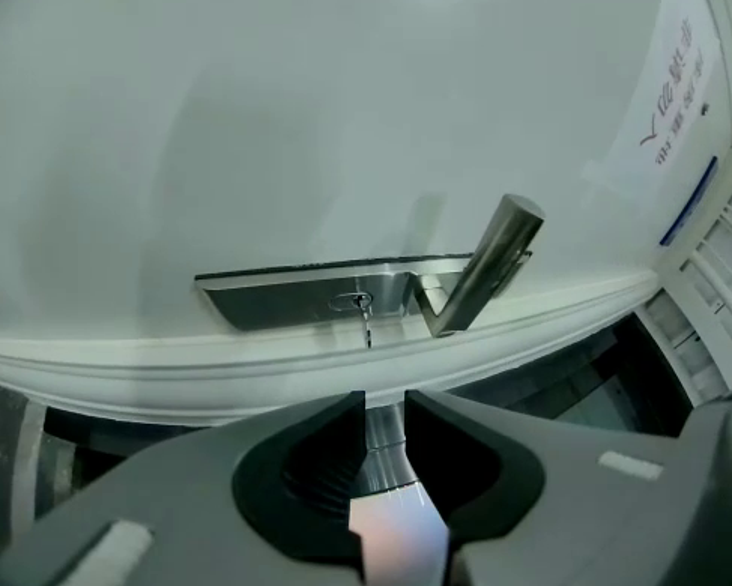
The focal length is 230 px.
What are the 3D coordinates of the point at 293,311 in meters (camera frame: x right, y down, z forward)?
(-0.064, 0.017, 0.197)

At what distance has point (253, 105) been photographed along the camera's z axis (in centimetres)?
8.6

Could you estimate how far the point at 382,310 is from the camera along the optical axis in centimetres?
22.1

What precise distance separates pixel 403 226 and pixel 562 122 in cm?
15.2

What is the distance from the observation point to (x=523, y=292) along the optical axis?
11.09 inches

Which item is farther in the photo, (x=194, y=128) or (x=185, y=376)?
(x=185, y=376)

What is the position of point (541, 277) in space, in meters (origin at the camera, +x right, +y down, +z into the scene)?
(0.246, -0.021, 0.265)

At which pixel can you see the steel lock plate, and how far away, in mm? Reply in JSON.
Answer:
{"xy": [281, 296], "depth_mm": 179}

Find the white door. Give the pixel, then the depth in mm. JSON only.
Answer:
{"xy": [272, 89], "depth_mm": 83}

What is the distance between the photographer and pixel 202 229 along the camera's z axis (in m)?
0.129

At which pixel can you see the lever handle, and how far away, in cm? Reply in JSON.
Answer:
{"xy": [493, 260], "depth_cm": 12.0}

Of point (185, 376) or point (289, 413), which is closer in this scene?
point (289, 413)

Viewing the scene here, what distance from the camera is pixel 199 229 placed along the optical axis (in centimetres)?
12.9

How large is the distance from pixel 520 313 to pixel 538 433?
0.277 metres

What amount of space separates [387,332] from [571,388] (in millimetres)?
870

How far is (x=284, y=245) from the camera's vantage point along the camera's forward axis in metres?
0.154

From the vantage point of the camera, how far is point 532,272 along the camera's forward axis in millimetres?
251

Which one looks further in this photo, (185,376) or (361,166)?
(185,376)

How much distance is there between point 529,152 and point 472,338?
0.716 ft

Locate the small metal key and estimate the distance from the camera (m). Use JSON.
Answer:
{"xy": [366, 311], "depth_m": 0.219}

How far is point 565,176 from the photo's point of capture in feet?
0.480
